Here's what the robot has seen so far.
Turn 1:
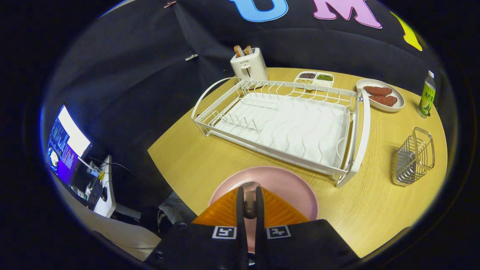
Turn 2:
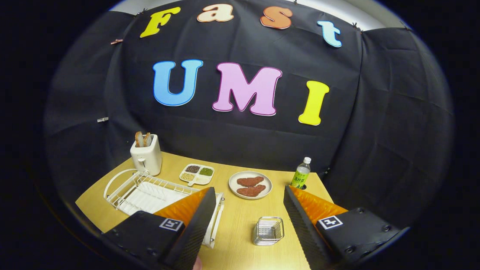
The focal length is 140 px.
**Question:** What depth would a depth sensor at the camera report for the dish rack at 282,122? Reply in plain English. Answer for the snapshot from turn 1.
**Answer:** Measured from the camera, the dish rack at 282,122 is 35.7 centimeters away.

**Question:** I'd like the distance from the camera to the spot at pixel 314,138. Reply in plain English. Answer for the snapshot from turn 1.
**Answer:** Relative to the camera, the spot at pixel 314,138 sits at a depth of 29.0 centimeters.

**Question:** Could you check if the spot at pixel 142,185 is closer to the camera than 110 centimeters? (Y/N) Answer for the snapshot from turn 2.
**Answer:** Y.

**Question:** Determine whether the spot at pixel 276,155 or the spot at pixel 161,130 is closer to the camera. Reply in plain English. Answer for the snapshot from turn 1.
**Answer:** Between the spot at pixel 276,155 and the spot at pixel 161,130, the one closer to the camera is the spot at pixel 276,155.

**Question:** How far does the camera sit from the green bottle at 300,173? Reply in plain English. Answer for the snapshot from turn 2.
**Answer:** In camera coordinates, the green bottle at 300,173 has a depth of 53.7 centimeters.

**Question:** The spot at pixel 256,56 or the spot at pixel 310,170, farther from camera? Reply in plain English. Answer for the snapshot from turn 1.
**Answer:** Ranking the spot at pixel 256,56 and the spot at pixel 310,170 by depth, the farther comes out as the spot at pixel 256,56.

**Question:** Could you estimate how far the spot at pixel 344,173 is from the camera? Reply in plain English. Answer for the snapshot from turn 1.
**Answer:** From where the picture was taken, the spot at pixel 344,173 is about 15.9 centimeters away.

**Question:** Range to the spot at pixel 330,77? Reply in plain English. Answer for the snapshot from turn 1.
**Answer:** The estimated depth of the spot at pixel 330,77 from the camera is 43.8 centimeters.

